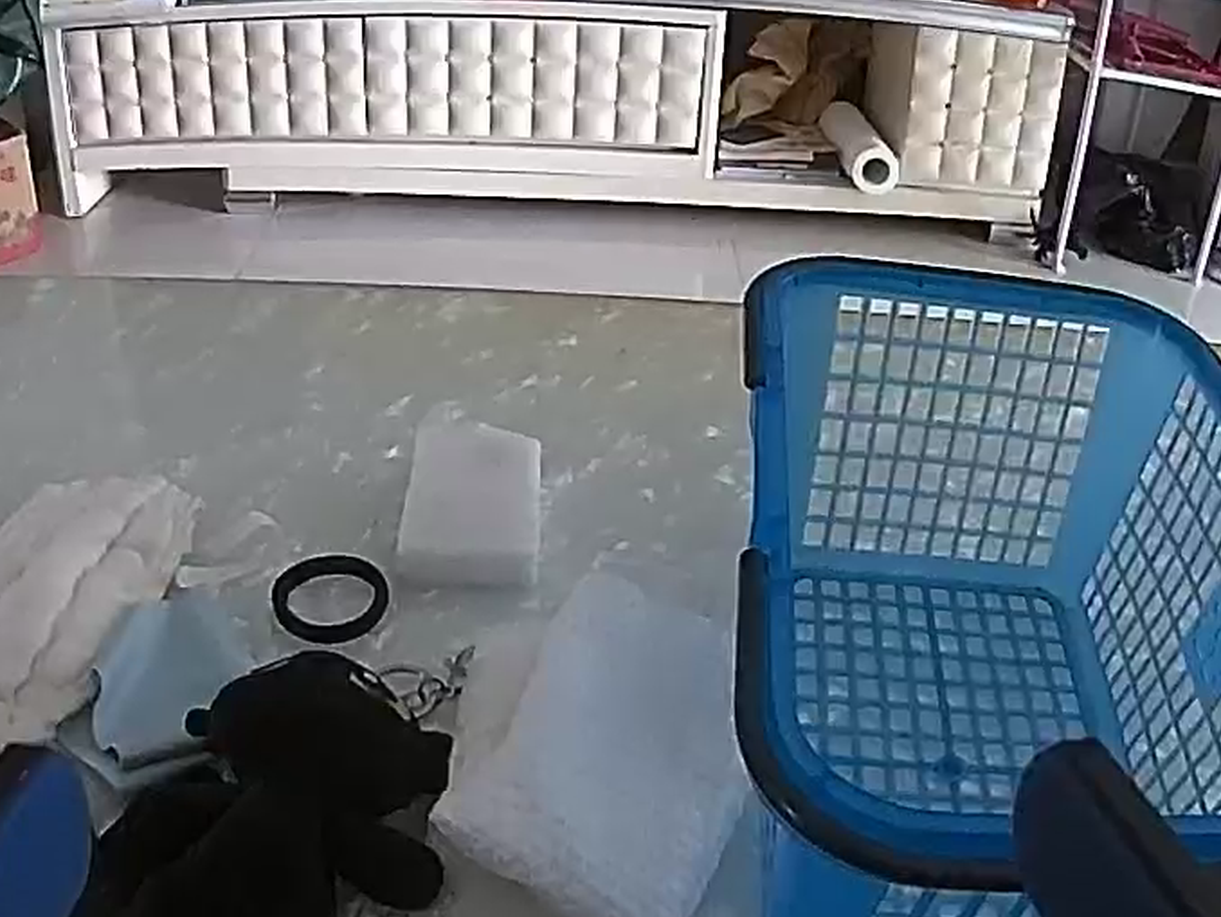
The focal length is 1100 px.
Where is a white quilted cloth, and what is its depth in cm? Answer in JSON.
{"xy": [593, 798], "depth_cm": 30.1}
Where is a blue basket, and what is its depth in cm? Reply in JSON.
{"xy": [1022, 523], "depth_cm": 42.5}
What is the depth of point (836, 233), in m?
1.791
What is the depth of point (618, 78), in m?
1.667
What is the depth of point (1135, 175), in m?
1.740
